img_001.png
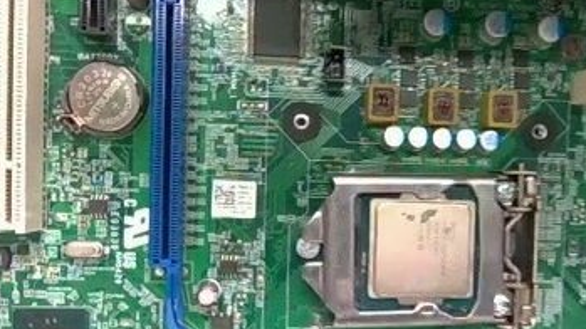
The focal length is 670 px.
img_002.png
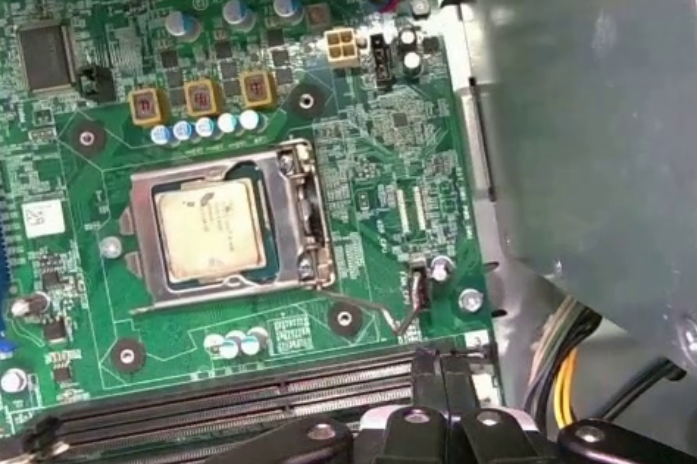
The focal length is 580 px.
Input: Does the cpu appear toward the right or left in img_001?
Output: right
